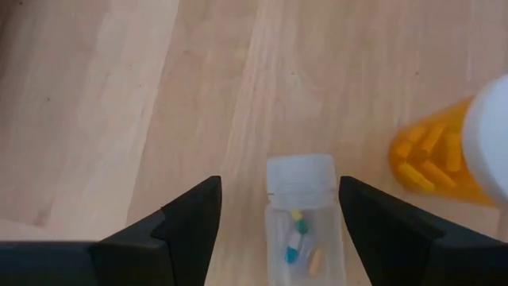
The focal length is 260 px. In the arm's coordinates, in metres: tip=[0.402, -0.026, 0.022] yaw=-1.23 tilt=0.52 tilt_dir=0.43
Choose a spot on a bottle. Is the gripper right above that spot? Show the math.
Bottle: at (302, 213)
Where the gripper would land: (278, 190)
Gap right in the picture ≈ 0.012 m
Gap up in the picture ≈ -0.012 m
Picture right, in the arm's axes = (cos(yaw), sin(yaw)) = (cos(-1.23), sin(-1.23)) = (0.334, -0.942)
Picture up, in the arm's axes = (-sin(yaw), cos(yaw)) = (0.942, 0.334)
Move = gap right × picture right + gap up × picture up = 0.012 × (0.334, -0.942) + (-0.012) × (0.942, 0.334) = (-0.007, -0.015) m
New position = tip + move = (0.402, -0.026) + (-0.007, -0.015) = (0.395, -0.041) m
Length of the move = √((-0.007)² + (-0.015)²) = 0.017 m
Lined up (within 0.02 m)? 0.017 < 0.02, so yes
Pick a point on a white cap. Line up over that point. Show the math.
White cap: at (486, 123)
Where the gripper would land: (278, 190)
Gap right in the picture ≈ 0.053 m
Gap up in the picture ≈ 0.017 m
Picture right, in the arm's axes = (cos(yaw), sin(yaw)) = (cos(-1.23), sin(-1.23)) = (0.334, -0.942)
Picture up, in the arm's axes = (-sin(yaw), cos(yaw)) = (0.942, 0.334)
Move = gap right × picture right + gap up × picture up = 0.053 × (0.334, -0.942) + 0.017 × (0.942, 0.334) = (0.034, -0.044) m
New position = tip + move = (0.402, -0.026) + (0.034, -0.044) = (0.436, -0.070) m
Length of the move = √(0.034² + (-0.044)²) = 0.056 m
Already lined up (within 0.02 m)? 0.056 ≥ 0.02, so no
